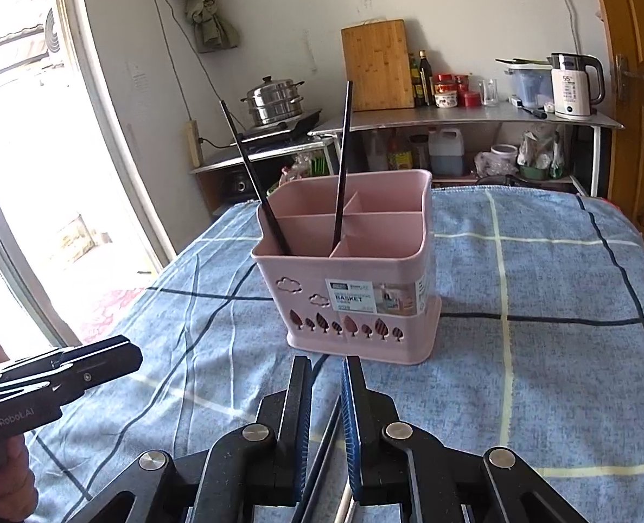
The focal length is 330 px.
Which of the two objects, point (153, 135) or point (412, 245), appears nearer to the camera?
point (412, 245)

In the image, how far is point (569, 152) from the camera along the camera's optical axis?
1.167 metres

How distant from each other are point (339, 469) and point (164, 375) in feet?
0.759

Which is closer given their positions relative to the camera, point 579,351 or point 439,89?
point 579,351

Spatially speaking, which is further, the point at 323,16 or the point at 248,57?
the point at 248,57

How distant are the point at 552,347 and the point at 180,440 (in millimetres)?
349

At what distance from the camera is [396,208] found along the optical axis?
0.986 ft

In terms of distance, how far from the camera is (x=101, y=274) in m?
2.605

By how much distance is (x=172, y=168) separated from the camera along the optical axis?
55.38 inches

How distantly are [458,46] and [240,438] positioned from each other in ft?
5.414

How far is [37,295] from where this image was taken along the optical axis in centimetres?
92.9

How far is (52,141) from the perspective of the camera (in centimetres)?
248.7

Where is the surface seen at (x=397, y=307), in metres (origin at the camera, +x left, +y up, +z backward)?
(-0.059, -0.035, -0.252)

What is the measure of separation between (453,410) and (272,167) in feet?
4.809

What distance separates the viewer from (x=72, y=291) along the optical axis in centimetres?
252.8

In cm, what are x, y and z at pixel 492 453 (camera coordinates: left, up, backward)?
(-4.1, -4.5, -6.2)

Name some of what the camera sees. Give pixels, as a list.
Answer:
- window [0, 135]

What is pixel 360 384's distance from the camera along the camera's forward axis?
0.326 ft
